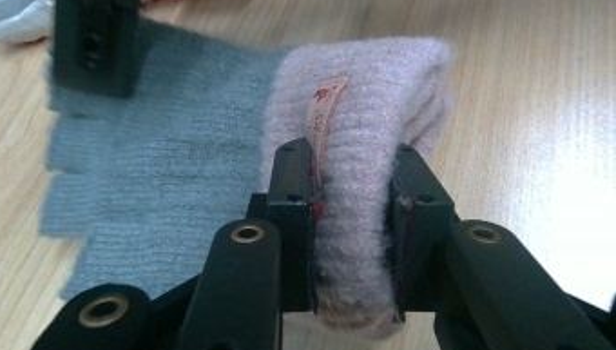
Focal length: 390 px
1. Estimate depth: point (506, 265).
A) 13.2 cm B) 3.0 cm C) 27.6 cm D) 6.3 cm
D)
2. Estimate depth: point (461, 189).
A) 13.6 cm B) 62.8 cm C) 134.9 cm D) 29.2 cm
A)
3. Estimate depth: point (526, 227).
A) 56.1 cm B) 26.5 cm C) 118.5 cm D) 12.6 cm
D)
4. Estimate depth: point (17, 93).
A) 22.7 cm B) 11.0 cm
A)
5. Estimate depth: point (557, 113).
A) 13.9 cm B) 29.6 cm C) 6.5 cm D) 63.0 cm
A)
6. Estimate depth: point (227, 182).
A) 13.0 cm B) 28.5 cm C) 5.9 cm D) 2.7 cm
A)
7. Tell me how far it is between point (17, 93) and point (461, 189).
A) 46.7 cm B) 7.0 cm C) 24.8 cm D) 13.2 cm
C)
